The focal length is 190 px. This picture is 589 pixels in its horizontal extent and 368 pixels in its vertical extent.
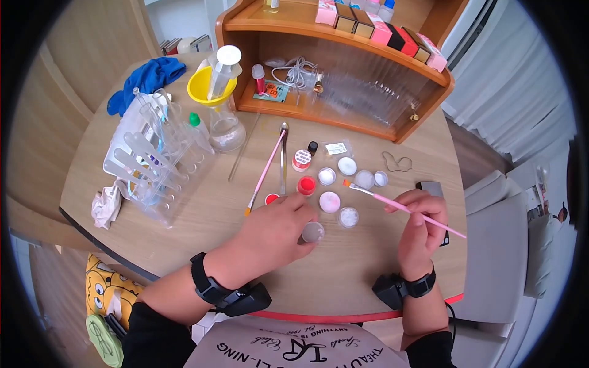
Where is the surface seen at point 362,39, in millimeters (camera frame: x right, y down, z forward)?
(93, -195, 189)

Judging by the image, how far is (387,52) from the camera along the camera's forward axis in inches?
7.14

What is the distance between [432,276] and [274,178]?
301 millimetres

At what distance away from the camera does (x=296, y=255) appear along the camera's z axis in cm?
23.2

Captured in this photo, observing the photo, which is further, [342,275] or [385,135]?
[385,135]

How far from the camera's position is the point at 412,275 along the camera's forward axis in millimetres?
195

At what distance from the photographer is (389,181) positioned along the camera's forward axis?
0.324m

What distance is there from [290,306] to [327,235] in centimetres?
12.9

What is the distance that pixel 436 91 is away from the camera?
212 millimetres

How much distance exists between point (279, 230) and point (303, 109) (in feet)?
0.808

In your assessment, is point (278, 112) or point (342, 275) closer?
point (342, 275)

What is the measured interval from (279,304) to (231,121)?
311mm

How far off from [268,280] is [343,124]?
1.017 ft

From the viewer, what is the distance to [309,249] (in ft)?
0.827

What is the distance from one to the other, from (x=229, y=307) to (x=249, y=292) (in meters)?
0.044

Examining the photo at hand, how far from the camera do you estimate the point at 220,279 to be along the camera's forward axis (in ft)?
0.575

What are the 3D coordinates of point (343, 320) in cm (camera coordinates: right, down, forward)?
(8.1, 22.3, 23.8)

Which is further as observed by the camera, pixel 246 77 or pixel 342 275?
pixel 246 77

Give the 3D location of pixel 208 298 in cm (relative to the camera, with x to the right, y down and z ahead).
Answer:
(-9.9, 13.3, 17.1)

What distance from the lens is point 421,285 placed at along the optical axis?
0.194 meters

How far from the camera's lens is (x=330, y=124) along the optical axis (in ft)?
1.170
